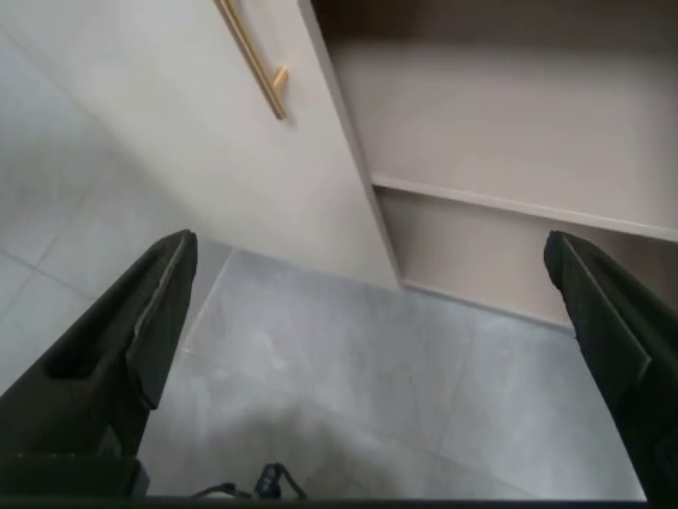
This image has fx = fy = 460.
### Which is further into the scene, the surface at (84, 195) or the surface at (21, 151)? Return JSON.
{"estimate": "surface at (84, 195)"}

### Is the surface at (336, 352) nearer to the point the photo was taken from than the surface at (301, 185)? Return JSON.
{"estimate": false}

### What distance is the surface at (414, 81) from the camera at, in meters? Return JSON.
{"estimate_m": 0.598}

